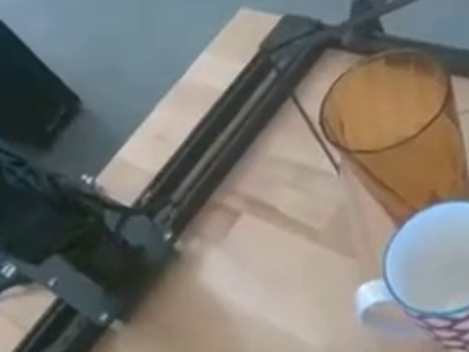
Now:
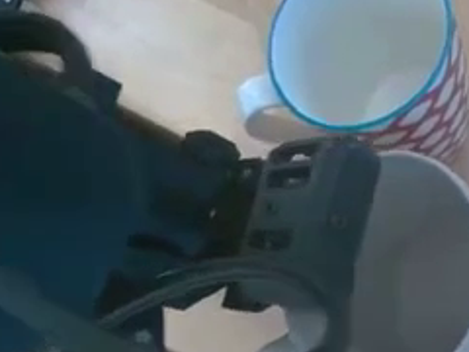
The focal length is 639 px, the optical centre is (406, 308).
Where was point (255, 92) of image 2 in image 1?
[369, 294]
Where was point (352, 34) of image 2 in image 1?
[442, 256]
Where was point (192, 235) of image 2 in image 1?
moved
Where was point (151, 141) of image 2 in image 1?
moved
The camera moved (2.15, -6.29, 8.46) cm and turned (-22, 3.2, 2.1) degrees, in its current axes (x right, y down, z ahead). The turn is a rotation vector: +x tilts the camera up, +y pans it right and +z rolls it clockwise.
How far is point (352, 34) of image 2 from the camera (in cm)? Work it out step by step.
Same point in image 1: (442, 256)
Lens distortion: small
Without the rotation = (442, 256) rotated by (22, -3.2, -2.1) degrees = (401, -13)
Parallax in x = 401 - 352 = 49 px
Pixels from centre = 401 - 406 = -5 px
Depth = (focal length * move right - pixels from centre * move ahead) / parallax = (639 * 2.15 - (-5) * 8.46) / 49 = (1373.85 - (-42.3)) / 49 = 1416.15 / 49 = 28.9 cm
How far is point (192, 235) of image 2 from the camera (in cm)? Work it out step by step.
Same point in image 1: it moved, so can't triangulate
Depth: about 22.3 cm
